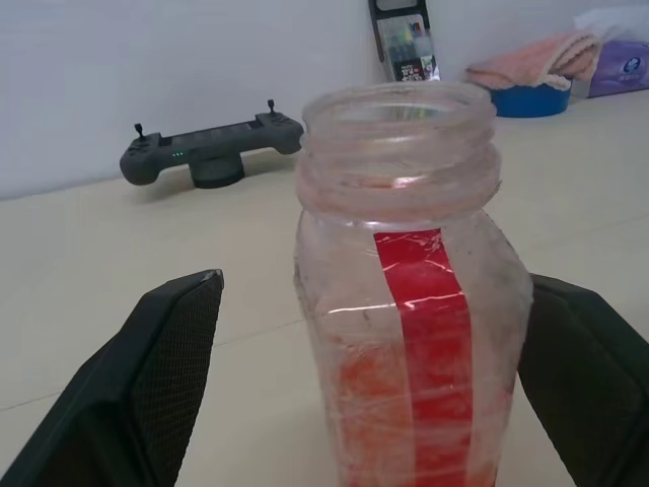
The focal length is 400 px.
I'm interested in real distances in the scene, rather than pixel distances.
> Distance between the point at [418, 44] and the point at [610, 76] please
31.2 centimeters.
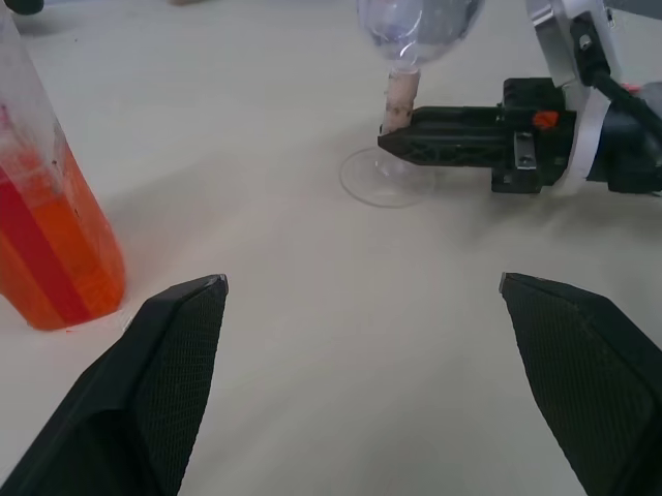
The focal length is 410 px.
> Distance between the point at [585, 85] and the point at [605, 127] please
2.6 centimeters.
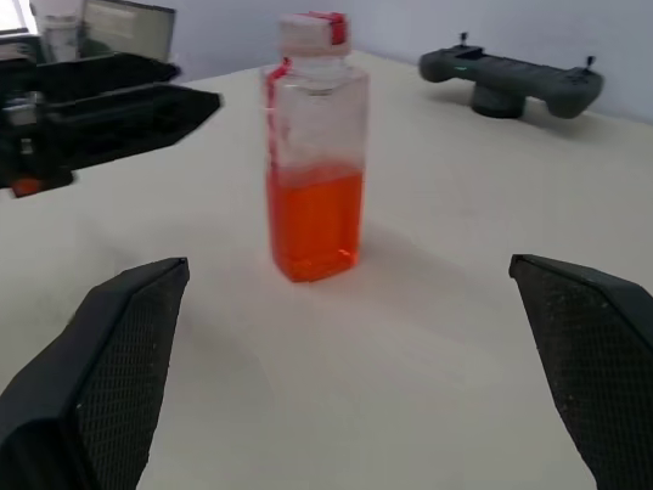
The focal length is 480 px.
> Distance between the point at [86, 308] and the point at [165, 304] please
1.7 centimeters.
